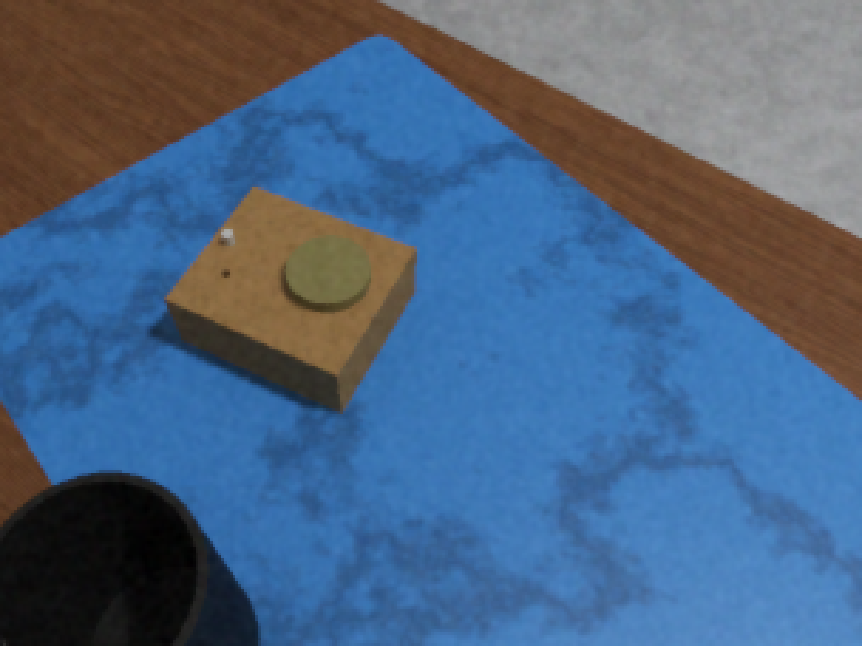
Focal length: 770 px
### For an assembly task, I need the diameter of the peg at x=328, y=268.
Approx. 3.9 centimeters.

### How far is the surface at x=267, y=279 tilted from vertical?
Approx. 90 degrees.

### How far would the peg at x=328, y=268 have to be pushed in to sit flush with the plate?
Approx. 0.7 centimeters.

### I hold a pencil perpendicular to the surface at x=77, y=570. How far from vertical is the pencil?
Approx. 90 degrees.

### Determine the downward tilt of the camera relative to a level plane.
Approx. 56 degrees.

